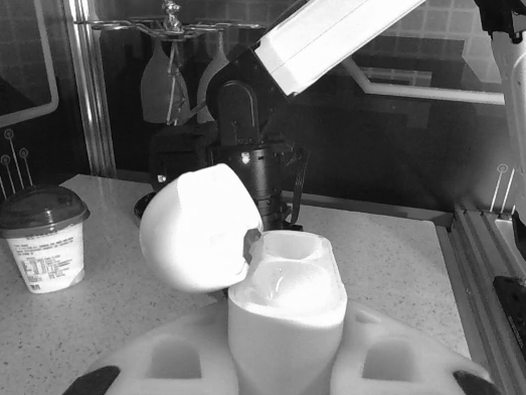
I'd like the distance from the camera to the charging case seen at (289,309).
0.064 m.
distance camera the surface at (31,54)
0.668 m.
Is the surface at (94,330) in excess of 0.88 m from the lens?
No.
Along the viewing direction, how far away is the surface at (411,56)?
0.629 m.
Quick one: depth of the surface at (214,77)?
0.332 m.
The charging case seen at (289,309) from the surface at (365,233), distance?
0.589 m.
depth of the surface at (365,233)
0.629 m.
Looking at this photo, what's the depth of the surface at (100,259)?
0.554 m.
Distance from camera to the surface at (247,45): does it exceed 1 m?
No.
